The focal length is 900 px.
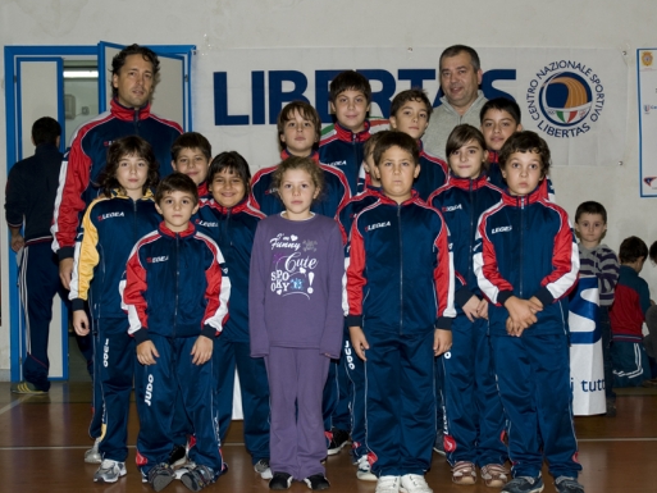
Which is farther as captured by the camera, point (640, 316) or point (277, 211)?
point (640, 316)

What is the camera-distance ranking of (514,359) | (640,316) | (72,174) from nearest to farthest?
(514,359)
(72,174)
(640,316)

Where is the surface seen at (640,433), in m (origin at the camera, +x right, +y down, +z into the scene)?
(1.74, 1.04, 4.96)

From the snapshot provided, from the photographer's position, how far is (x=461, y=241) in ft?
13.2

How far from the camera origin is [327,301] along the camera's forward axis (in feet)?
12.5

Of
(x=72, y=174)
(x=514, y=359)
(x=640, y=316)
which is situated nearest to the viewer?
(x=514, y=359)

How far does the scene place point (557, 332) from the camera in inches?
145

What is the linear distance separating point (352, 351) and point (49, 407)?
280cm

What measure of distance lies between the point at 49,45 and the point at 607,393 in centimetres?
481

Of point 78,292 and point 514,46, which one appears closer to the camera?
point 78,292

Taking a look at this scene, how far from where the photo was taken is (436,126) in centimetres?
481

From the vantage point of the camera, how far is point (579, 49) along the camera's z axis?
22.8 ft

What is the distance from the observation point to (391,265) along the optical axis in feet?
12.2

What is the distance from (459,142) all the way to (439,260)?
58cm

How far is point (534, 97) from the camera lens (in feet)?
22.6

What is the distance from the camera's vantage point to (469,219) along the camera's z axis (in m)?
4.03

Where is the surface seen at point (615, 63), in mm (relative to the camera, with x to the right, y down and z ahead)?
(2229, -1423, 6964)

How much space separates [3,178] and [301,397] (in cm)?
411

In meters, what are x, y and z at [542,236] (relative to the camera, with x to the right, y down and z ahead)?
(0.89, -0.04, 3.71)

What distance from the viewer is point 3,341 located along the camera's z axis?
278 inches

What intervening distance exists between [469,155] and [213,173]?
1.18 m

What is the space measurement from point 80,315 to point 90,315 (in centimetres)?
17

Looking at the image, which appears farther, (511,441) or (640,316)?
(640,316)
